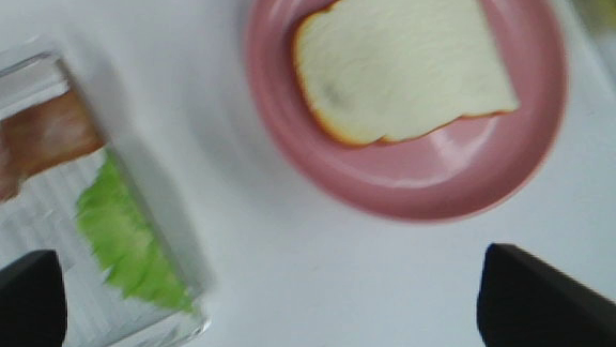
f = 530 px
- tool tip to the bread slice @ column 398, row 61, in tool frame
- In the tool frame, the bread slice @ column 398, row 61 is offset from the fingertips by 3.2 inches right, 0.2 inches up and 8.8 inches forward.
